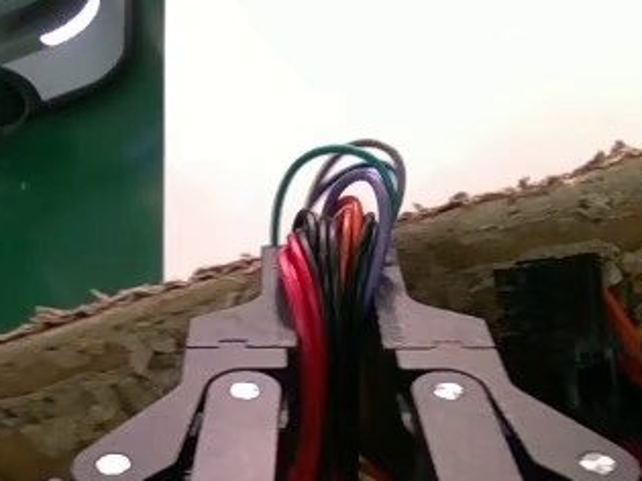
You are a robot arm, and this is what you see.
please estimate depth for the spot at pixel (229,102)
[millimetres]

675 mm

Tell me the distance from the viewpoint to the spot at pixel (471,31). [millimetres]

646 mm

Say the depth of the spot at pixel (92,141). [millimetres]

1881 mm

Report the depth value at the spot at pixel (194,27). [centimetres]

74.8 cm

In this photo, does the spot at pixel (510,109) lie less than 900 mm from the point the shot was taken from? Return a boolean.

True

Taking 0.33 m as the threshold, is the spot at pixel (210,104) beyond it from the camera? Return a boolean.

True

